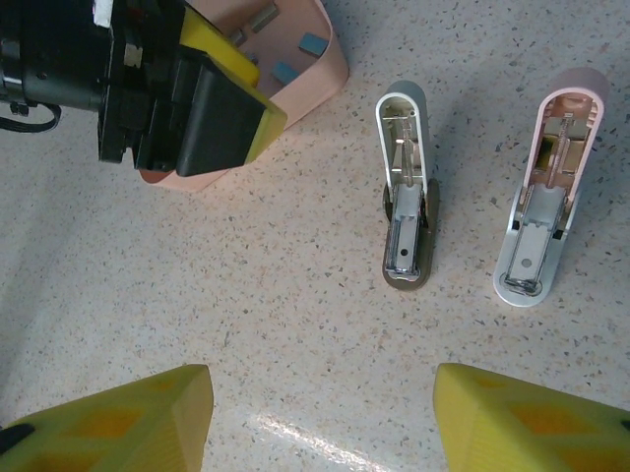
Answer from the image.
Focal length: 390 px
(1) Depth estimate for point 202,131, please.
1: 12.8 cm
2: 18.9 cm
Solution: 2: 18.9 cm
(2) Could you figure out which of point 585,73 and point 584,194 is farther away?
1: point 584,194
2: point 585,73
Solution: 1: point 584,194
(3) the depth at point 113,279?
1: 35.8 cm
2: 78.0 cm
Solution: 1: 35.8 cm
